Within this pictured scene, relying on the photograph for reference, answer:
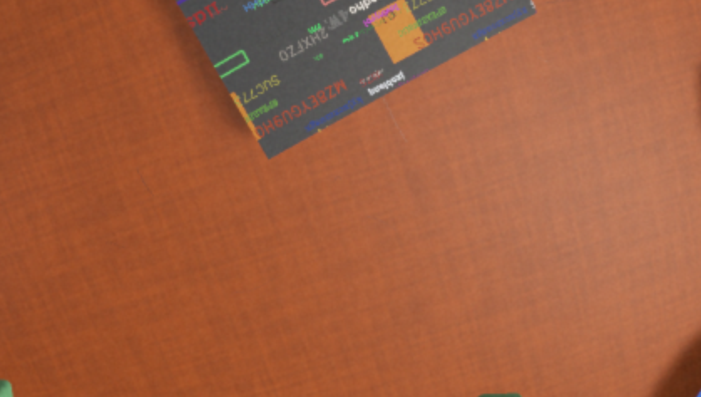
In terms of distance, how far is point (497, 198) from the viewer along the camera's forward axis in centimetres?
33.9

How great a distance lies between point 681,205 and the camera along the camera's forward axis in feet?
1.132

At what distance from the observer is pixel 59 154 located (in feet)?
1.063

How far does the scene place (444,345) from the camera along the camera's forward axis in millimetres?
354

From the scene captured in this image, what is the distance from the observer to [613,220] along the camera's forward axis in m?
0.345

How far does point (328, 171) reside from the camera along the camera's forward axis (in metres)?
0.332

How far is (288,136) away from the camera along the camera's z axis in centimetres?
29.7

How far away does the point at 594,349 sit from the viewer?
359 millimetres
